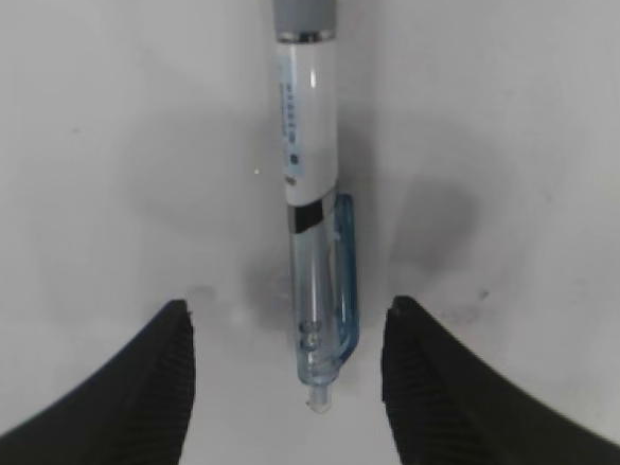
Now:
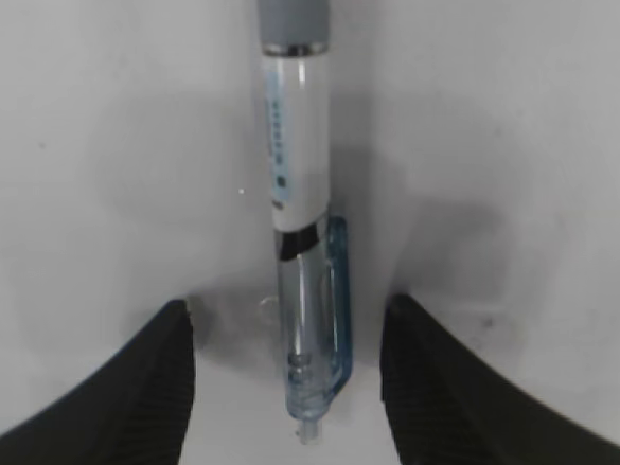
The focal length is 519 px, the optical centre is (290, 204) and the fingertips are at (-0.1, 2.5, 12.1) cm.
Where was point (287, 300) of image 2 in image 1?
[299, 271]
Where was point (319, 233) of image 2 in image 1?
[328, 207]
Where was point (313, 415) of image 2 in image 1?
[323, 382]
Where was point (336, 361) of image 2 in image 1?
[344, 331]
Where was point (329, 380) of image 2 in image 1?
[337, 348]
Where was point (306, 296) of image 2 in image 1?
[317, 266]
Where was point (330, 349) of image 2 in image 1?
[338, 319]
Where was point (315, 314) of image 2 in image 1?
[324, 284]
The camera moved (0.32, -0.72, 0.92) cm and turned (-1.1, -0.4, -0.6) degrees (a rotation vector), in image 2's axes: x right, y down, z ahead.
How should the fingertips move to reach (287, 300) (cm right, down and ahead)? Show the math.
In image 1: (299, 271)
Lens distortion: small
With the camera's turn undone = (299, 271) rotated by (1.1, 0.4, 0.6) degrees = (302, 261)
Disparity in y = 261 - 300 = -39 px
Pixels from centre = 261 - 204 = 57 px
Depth = (focal length * move down - pixels from centre * move ahead) / disparity = (519 * (-0.72) - 57 * 0.92) / (-39) = (-373.68 - 52.44) / (-39) = -426.12 / (-39) = 10.9 cm
Right of the camera = (x - centre x) * depth / focal length = (287 - 290) * 10.9 / 519 = -0.1 cm
Down from the camera = (y - centre y) * depth / focal length = (300 - 204) * 10.9 / 519 = 2.0 cm
Offset = (right, down, depth) - fingertips = (-0.1, 2.0, 10.9) - (-0.1, 2.5, 12.1) = (0.0, -0.5, -1.2) cm
Would the fingertips close on that exact spot? yes
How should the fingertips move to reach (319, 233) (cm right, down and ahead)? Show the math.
In image 1: (328, 207)
Lens distortion: small
With the camera's turn undone = (328, 207) rotated by (1.1, 0.4, 0.6) degrees = (332, 197)
Disparity in y = 197 - 233 = -36 px
Pixels from centre = 197 - 204 = -7 px
Depth = (focal length * move down - pixels from centre * move ahead) / disparity = (519 * (-0.72) - (-7) * 0.92) / (-36) = (-373.68 - (-6.44)) / (-36) = -367.24 / (-36) = 10.2 cm
Right of the camera = (x - centre x) * depth / focal length = (319 - 290) * 10.2 / 519 = 0.6 cm
Down from the camera = (y - centre y) * depth / focal length = (233 - 204) * 10.2 / 519 = 0.6 cm
Offset = (right, down, depth) - fingertips = (0.6, 0.6, 10.2) - (-0.1, 2.5, 12.1) = (0.7, -1.9, -1.9) cm
Would the fingertips close on that exact spot? no
